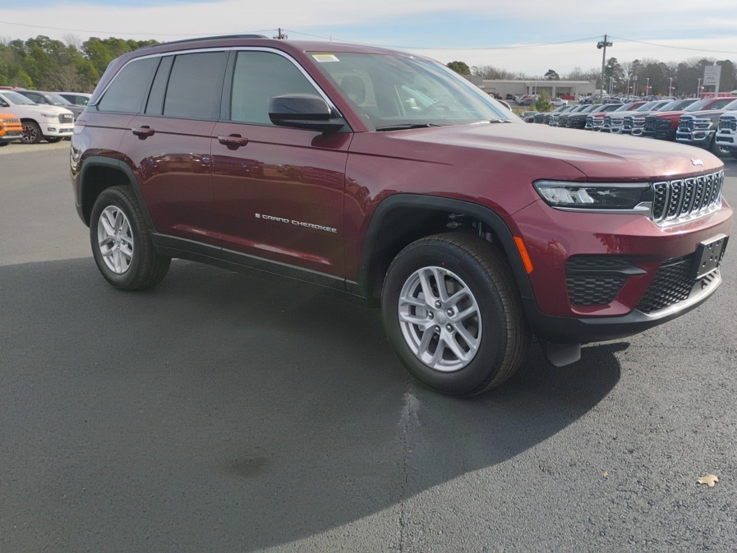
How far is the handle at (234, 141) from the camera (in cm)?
398.1
